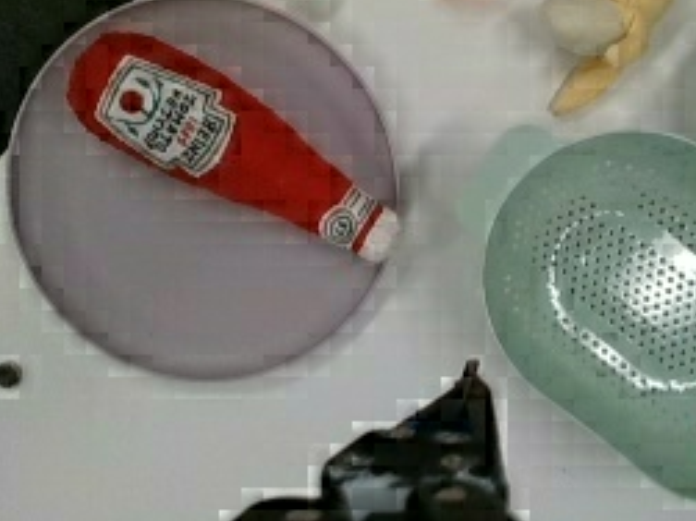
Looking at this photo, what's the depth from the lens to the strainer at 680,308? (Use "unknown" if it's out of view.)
about 53 cm
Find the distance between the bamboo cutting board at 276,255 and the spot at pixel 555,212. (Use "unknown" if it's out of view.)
unknown
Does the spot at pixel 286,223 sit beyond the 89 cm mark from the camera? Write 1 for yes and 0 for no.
0
